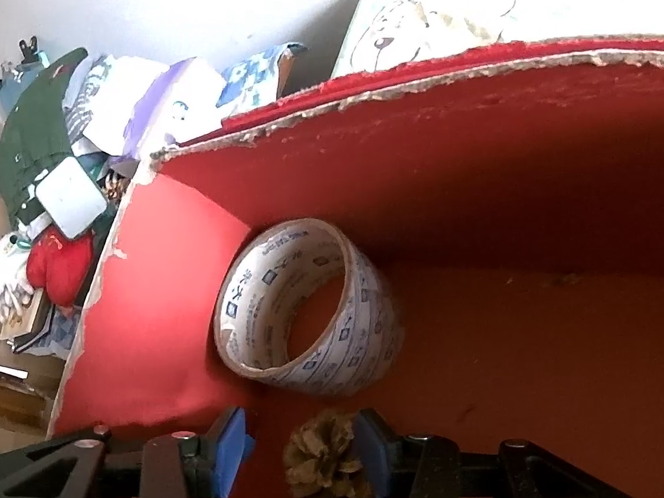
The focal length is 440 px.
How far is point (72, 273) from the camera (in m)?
0.51
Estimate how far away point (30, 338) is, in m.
0.61
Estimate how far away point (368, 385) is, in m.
0.23
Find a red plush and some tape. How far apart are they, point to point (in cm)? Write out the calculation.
Red plush: at (60, 262), depth ≈ 51.1 cm
Tape: at (296, 256), depth ≈ 24.8 cm
Gap across the image ≈ 31.1 cm
Depth gap = 51.1 − 24.8 = 26.3 cm
Distance = √(gap across the image² + depth gap²) = √(31.1² + 26.3²) = 40.7 cm
